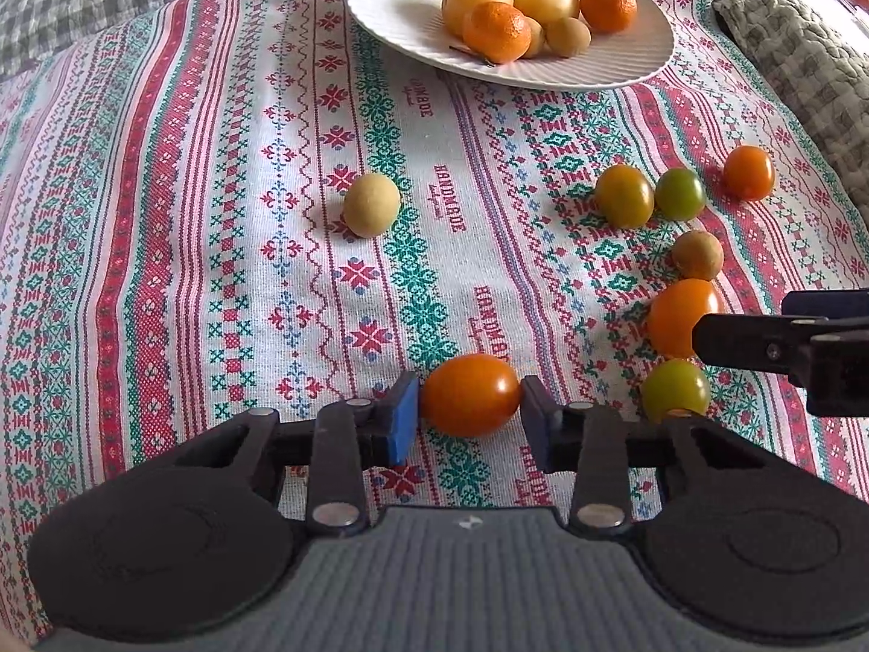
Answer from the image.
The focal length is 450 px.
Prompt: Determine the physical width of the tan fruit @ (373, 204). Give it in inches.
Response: 1.0

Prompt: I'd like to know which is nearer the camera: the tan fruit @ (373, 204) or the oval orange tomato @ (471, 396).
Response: oval orange tomato

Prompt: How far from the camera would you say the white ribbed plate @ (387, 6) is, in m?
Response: 0.235

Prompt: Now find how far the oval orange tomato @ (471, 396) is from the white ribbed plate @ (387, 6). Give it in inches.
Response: 9.1

